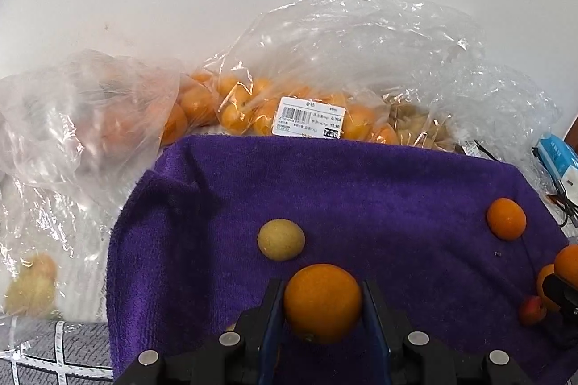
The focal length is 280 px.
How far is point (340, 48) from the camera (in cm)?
23.5
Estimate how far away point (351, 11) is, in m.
0.21
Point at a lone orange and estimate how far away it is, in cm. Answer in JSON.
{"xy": [505, 218], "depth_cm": 20.0}
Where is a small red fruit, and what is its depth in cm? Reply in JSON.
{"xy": [531, 310], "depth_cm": 14.9}
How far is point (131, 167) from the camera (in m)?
0.14
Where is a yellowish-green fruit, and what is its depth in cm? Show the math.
Location: (280, 240)
Opposite edges: (256, 240), (305, 240)
Apparent size = 305 − 256 = 49 px
Physical size ≈ 2.6 cm
Distance from the camera = focal length × physical size ÷ apparent size = 280 × 2.6 ÷ 49 = 14.9 cm
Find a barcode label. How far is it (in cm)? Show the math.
Location: (310, 122)
Opposite edges: (274, 115), (343, 124)
Apparent size = √((343 − 274)² + (124 − 115)²) = 70 px
Physical size ≈ 5.8 cm
Distance from the camera = focal length × physical size ÷ apparent size = 280 × 5.8 ÷ 70 = 23.2 cm
